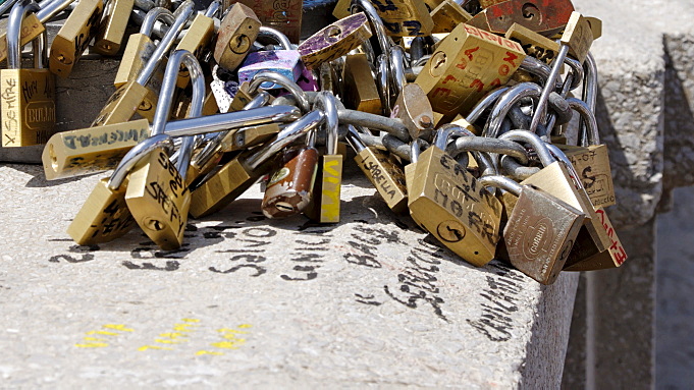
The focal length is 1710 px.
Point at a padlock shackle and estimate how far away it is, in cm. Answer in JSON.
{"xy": [166, 42], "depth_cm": 73.8}
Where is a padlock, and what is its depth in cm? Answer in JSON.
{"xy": [164, 171], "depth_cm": 66.6}
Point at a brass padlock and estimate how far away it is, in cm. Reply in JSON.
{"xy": [29, 31], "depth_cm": 75.9}
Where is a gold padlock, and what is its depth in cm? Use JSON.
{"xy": [25, 89], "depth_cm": 75.3}
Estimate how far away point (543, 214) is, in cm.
66.4
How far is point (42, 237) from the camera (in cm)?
68.8
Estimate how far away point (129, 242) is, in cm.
68.4
